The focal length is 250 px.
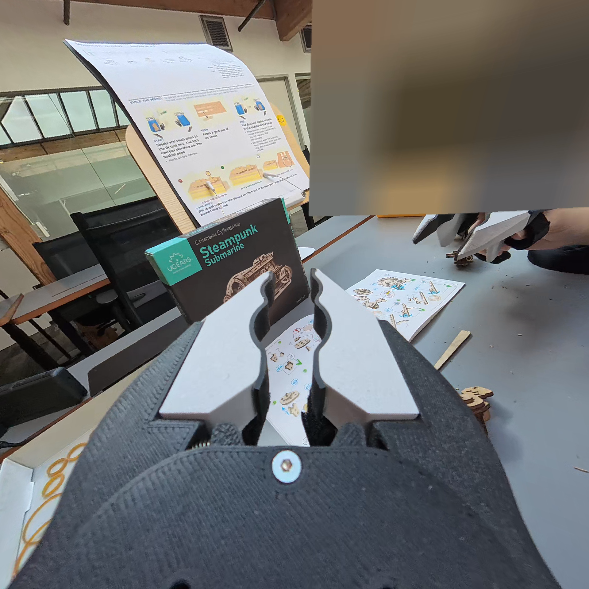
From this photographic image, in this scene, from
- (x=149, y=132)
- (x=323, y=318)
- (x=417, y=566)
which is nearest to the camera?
(x=417, y=566)

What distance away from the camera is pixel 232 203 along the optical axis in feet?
1.540

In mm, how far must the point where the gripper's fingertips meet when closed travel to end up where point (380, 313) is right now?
210

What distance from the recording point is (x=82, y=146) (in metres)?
3.308

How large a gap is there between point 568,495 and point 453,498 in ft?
0.597

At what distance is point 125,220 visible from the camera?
1.059 metres

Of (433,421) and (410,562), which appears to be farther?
(433,421)

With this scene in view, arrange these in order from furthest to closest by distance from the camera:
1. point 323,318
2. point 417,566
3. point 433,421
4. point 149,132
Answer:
point 149,132
point 323,318
point 433,421
point 417,566

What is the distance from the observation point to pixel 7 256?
10.261ft

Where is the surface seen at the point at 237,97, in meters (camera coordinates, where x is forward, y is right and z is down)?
(0.501, -0.116, -0.401)

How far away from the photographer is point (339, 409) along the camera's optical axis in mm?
68

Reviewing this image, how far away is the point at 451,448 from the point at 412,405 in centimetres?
1.2

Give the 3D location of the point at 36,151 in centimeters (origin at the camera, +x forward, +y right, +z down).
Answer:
(303.9, -317.9, -175.6)

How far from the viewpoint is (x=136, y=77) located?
419mm

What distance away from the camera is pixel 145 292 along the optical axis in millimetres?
1270

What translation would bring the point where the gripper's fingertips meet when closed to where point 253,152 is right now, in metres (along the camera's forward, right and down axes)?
(0.357, -0.084, -0.279)

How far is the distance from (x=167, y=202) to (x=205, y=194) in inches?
2.61

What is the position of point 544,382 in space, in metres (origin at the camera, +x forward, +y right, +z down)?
(0.201, 0.203, 0.072)

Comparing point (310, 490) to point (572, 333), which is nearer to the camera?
point (310, 490)

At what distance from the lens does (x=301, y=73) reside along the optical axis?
4.954 meters

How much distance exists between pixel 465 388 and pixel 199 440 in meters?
0.234

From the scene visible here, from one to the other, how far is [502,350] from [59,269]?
100.15 inches

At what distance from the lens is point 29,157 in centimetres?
301.1

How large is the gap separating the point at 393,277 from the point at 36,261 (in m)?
2.656

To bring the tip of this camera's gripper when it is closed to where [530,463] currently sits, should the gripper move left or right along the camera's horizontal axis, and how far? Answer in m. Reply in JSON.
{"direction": "right", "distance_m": 0.155}

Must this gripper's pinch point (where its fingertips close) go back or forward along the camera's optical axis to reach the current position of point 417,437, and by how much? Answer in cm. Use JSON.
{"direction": "back", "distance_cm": 9.4}
